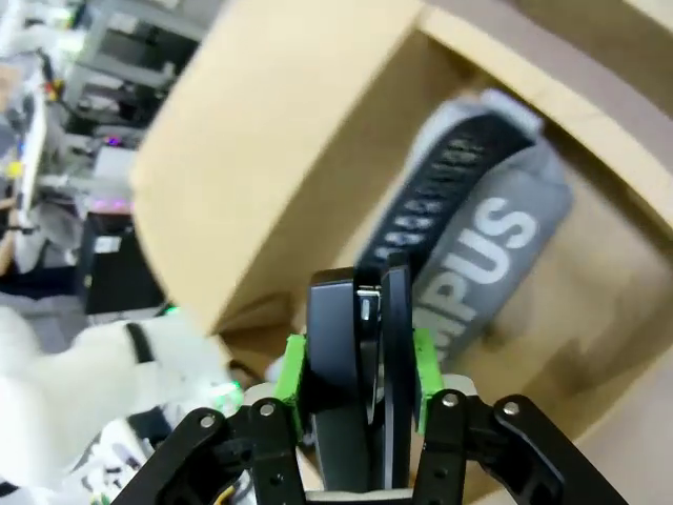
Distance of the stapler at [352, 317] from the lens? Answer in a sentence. From where the picture was taken, the stapler at [352, 317] is about 13.3 cm away.
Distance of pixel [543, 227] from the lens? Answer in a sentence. From where the picture was taken, pixel [543, 227] is about 17.9 cm away.
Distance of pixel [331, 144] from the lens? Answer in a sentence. From where the picture was taken, pixel [331, 144] is about 18.9 cm away.
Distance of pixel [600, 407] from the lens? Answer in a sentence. From where the picture was taken, pixel [600, 407] is about 13.2 cm away.
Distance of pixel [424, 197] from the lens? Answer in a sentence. From where the picture was taken, pixel [424, 197] is about 15.6 cm away.
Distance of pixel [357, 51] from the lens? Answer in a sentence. From where the picture was taken, pixel [357, 51] is about 17.3 cm away.
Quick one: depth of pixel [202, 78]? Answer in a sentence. The distance from the camera to pixel [202, 78] is 26.5 cm.
